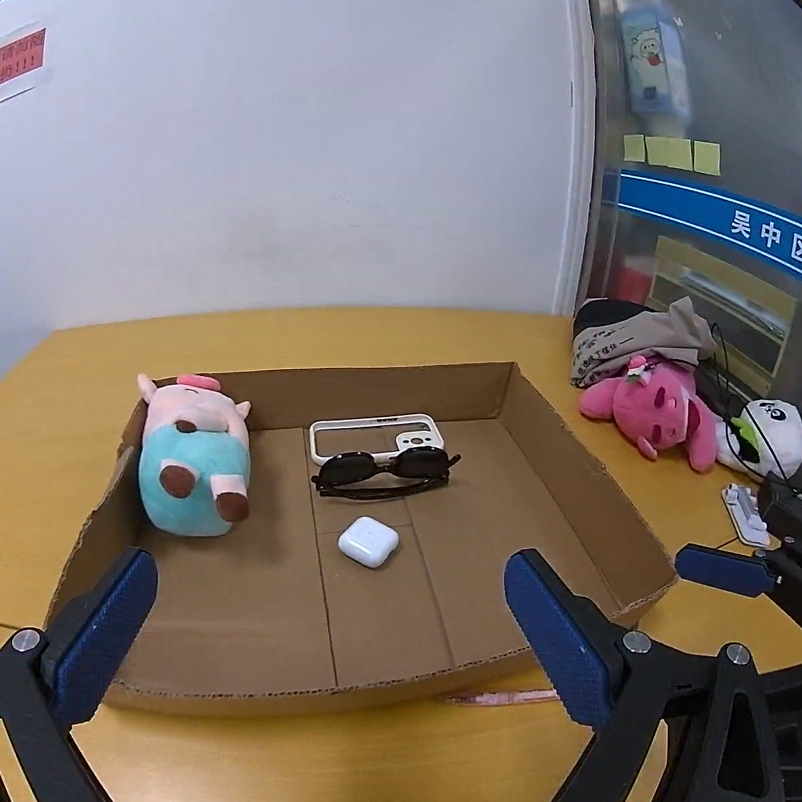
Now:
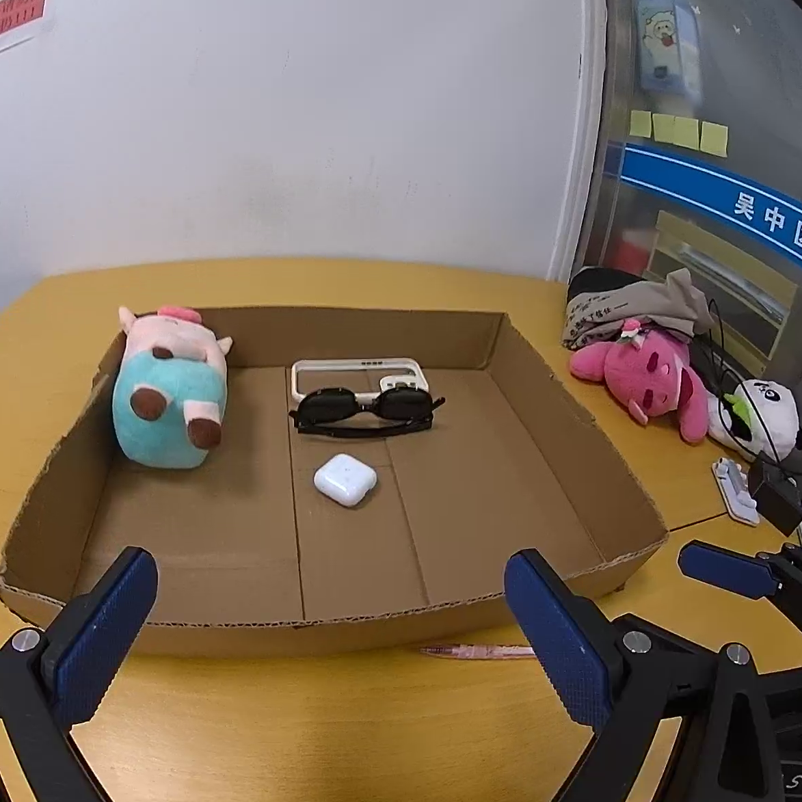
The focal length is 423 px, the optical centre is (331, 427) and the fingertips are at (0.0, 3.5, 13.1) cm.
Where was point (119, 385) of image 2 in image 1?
[145, 459]
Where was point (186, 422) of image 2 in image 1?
[215, 496]
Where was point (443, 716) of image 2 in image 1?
[470, 759]
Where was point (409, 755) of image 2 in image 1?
[439, 795]
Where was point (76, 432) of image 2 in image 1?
[106, 506]
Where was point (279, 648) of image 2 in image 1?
[312, 707]
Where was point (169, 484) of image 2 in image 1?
[197, 551]
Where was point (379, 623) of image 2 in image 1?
[410, 684]
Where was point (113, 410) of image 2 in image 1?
[140, 482]
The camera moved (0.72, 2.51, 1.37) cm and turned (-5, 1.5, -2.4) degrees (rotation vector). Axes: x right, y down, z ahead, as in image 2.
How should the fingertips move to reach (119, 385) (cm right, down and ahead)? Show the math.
Match in image 1: (145, 459)
Lens distortion: too large to triangulate
Depth by eye ≈ 30.8 cm
Right of the camera ≈ -17.0 cm
Down from the camera ≈ -3.3 cm
From the fingertips = (right, down, depth) - fingertips = (-17.0, -3.3, 30.8) - (0.0, 3.5, 13.1) = (-17.0, -6.8, 17.7) cm
Would closing now pinch that exact spot? no
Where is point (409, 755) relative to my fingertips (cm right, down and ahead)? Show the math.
Match in image 1: (439, 795)
Lens distortion: too large to triangulate
Depth by eye ≈ 19.1 cm
Right of the camera ≈ 4.6 cm
Down from the camera ≈ 19.3 cm
From the fingertips = (right, down, depth) - fingertips = (4.6, 19.3, 19.1) - (0.0, 3.5, 13.1) = (4.6, 15.8, 6.0) cm
Would closing now pinch that exact spot? no
